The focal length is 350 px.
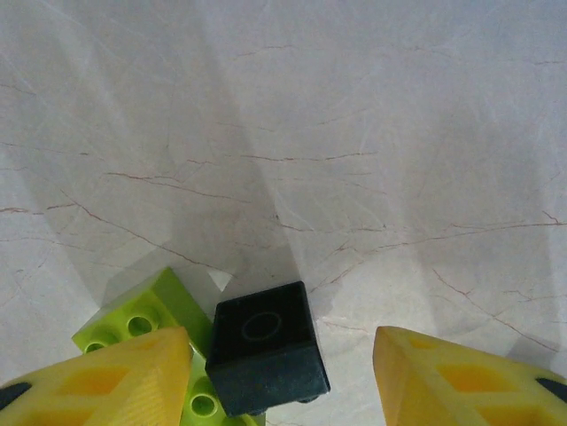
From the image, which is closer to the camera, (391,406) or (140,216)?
(391,406)

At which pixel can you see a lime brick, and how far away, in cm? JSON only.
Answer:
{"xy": [133, 321], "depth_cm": 10.4}

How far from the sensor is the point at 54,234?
0.119m

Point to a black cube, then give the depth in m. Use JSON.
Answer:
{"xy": [266, 355], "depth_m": 0.094}

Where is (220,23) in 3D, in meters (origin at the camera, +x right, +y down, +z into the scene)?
(-0.018, -0.058, 0.105)

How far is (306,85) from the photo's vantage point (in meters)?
0.110

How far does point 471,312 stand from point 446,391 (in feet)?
0.263

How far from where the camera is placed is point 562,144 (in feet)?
0.375

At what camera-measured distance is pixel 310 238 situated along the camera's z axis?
121 mm

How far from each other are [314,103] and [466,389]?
8.6cm

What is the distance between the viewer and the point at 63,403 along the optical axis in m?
0.058

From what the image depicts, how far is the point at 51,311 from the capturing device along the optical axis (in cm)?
12.5

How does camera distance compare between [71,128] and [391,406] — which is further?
[71,128]

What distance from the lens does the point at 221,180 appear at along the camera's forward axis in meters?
0.116

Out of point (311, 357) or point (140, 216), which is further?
point (140, 216)

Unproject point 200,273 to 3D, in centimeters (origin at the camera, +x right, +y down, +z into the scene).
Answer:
(-2.7, 2.1, 12.3)

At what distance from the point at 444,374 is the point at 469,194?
0.071 m

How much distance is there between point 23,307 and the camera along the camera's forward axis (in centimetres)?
12.5

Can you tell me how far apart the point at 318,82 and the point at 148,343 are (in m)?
0.088
